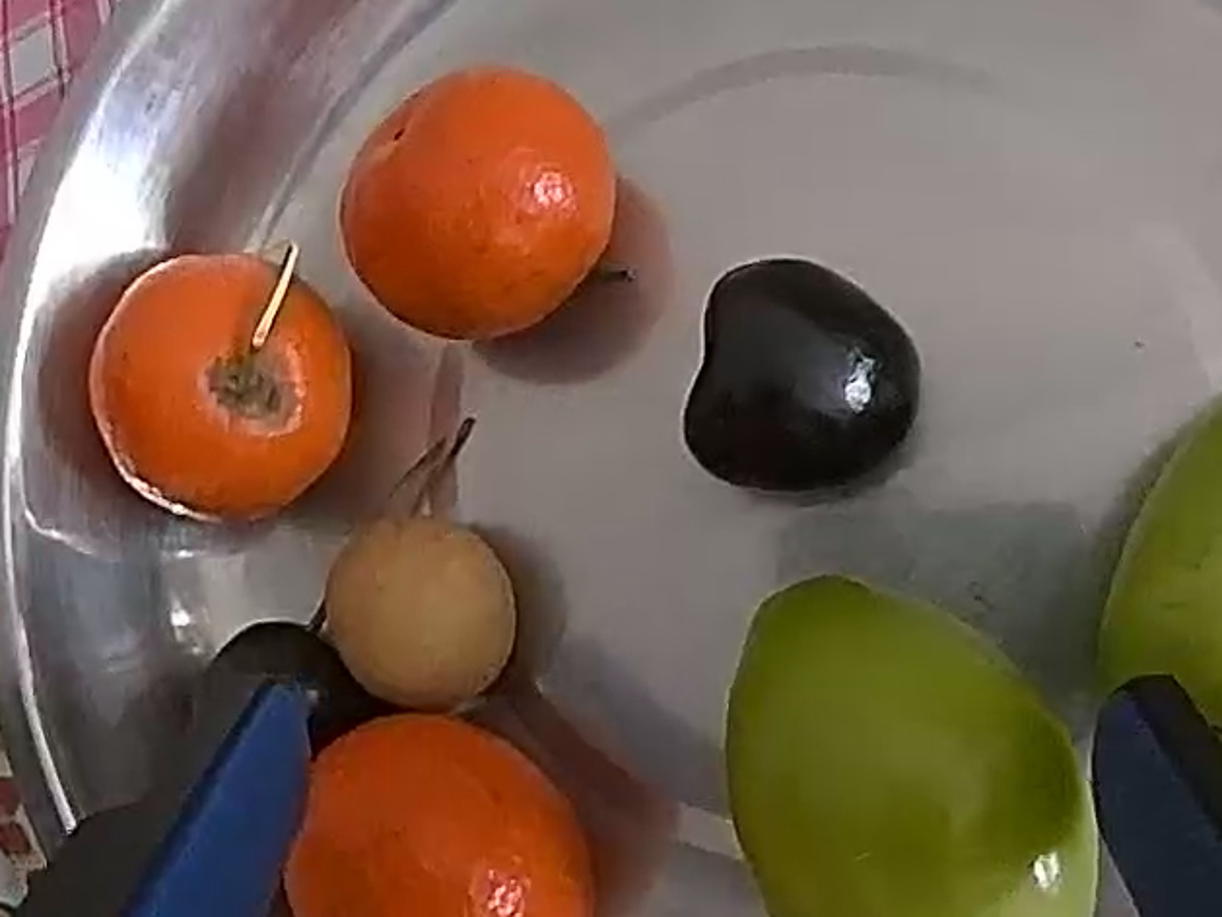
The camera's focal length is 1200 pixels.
Is the dark fruit at (811, 377) less than 0.06 metres wide from edge to edge?
Answer: yes
Horizontal direction for moving the dark fruit at (811, 377) to the orange at (432, 869)? (left/right)
Answer: left
In the image, going from the orange at (432, 869) to the dark fruit at (811, 377), is the direction up or down?
Answer: up
